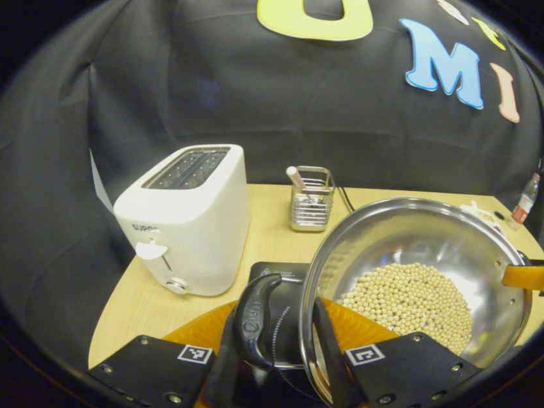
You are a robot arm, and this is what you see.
Query: The spot at pixel 200,262 and the spot at pixel 243,53: how much farther off is the second one? Use centimeters. Roughly is fine. Spell it out.
Result: fifteen centimetres
Query: what is distance of the black induction cooktop at 282,316 to the camera
Use centimeters. Roughly is fine. Spell it out.
Result: nineteen centimetres
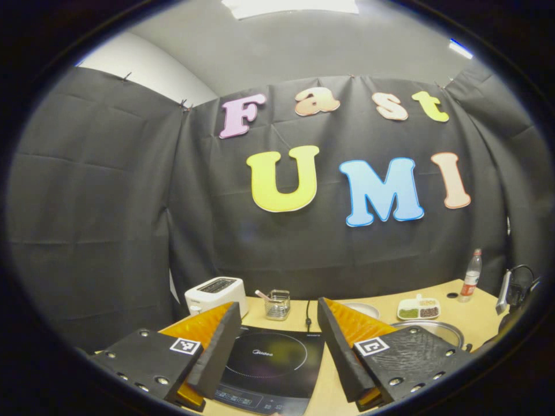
Query: The spot at pixel 199,332 and the spot at pixel 251,171: how much farther off is the second one? Use centimeters. Roughly is fine. Spell it out.
Result: eighty centimetres
Query: what is distance of the spot at pixel 343,269 to the camera
Use centimeters. Roughly is fine. Spell it out.
Result: seventy-four centimetres
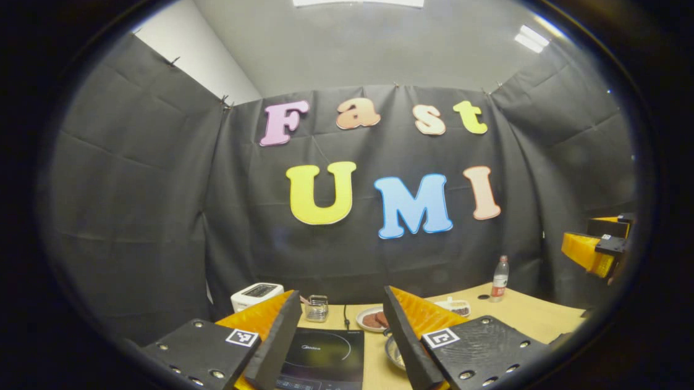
Query: what is distance of the spot at pixel 503,223 to the camera
Use centimeters. Roughly is fine. Spell it out.
Result: eighty-two centimetres
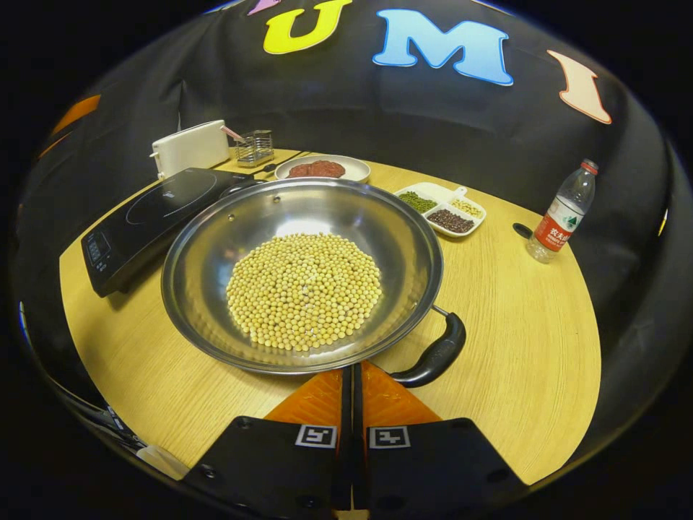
Query: what is distance of the white toaster at 190,147 to the camera
Use centimeters. Roughly is fine. Spell it out.
Result: forty-five centimetres
